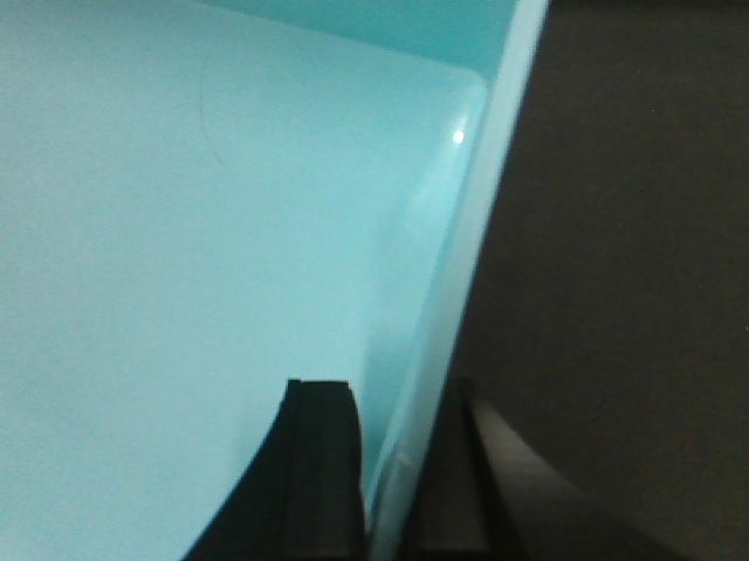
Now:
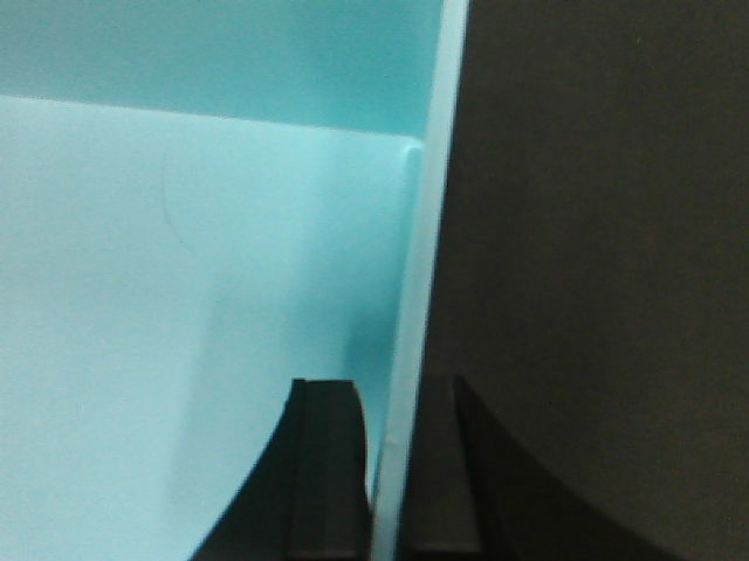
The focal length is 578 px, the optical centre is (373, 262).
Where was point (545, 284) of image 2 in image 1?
[559, 392]
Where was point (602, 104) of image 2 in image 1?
[597, 262]
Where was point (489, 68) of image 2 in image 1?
[512, 234]
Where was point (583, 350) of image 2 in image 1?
[590, 444]
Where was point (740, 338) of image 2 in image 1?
[714, 438]
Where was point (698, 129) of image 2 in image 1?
[672, 281]
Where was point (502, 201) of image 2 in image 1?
[523, 328]
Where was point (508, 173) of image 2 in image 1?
[527, 308]
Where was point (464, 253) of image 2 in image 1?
[494, 365]
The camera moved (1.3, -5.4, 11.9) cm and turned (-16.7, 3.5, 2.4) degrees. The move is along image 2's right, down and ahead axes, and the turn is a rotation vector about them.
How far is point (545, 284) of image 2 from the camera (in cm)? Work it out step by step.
In image 1: (559, 392)
Lens distortion: small
Without the rotation = (559, 392) rotated by (16.7, -3.5, -2.4) degrees = (519, 214)
Disparity in y = 214 - 284 = -70 px
Pixels from centre = 214 - 262 = -48 px
Depth = (focal length × move down - pixels from centre × move ahead) / disparity = (578 × (-5.4) - (-48) × 11.9) / (-70) = (-3121.2 - (-571.2)) / (-70) = -2550 / (-70) = 36.4 cm
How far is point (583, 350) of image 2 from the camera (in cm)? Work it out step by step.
In image 1: (590, 444)
Lens distortion: small
Without the rotation = (590, 444) rotated by (16.7, -3.5, -2.4) degrees = (545, 260)
Disparity in y = 260 - 350 = -90 px
Pixels from centre = 260 - 262 = -2 px
Depth = (focal length × move down - pixels from centre × move ahead) / disparity = (578 × (-5.4) - (-2) × 11.9) / (-90) = (-3121.2 - (-23.8)) / (-90) = -3097.4 / (-90) = 34.4 cm
